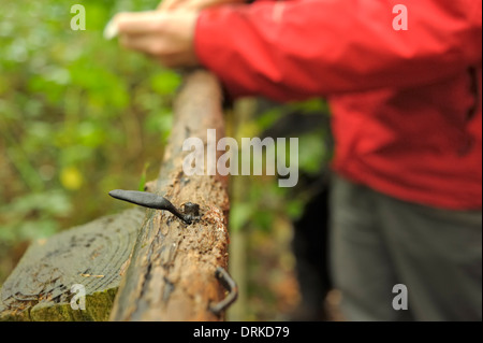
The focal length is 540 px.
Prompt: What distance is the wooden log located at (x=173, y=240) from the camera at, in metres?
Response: 0.583 metres

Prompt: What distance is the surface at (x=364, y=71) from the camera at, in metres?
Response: 0.787 metres

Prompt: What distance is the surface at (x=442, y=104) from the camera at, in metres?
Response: 0.845 metres

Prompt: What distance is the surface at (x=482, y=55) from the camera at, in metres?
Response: 0.766 metres

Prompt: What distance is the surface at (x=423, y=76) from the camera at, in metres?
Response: 0.781 metres

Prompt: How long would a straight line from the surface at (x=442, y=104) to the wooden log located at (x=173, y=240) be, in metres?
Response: 0.502 metres

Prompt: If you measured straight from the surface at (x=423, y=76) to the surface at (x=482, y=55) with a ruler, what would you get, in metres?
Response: 0.085 metres

